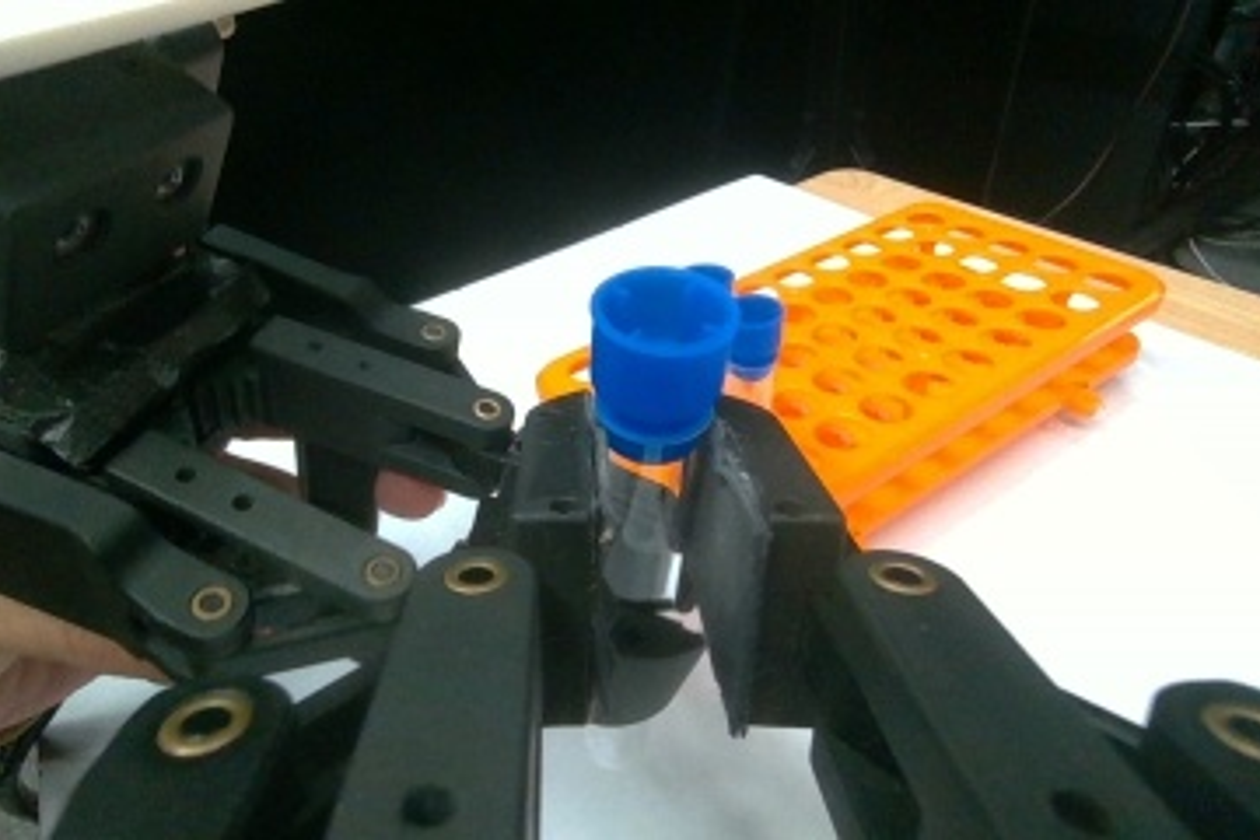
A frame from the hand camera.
width of the blue cap at 666,320 (centimeters): 1.3
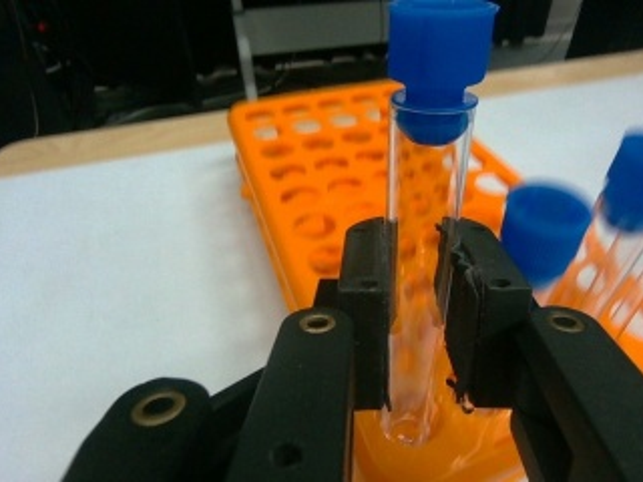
width of the test tube at 547,213 (centimeters): 1.3
